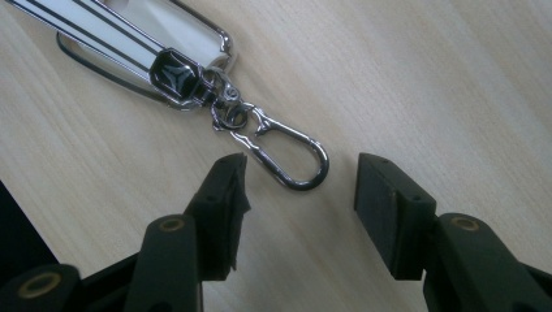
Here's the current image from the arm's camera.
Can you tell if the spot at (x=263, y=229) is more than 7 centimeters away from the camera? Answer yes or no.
yes
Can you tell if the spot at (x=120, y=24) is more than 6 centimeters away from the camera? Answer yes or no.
yes
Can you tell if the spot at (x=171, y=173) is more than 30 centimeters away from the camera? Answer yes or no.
no
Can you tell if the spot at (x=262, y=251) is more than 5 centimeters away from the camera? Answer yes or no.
yes
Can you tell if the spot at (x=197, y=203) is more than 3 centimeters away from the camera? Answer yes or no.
yes
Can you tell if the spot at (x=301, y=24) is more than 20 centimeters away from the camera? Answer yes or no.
no
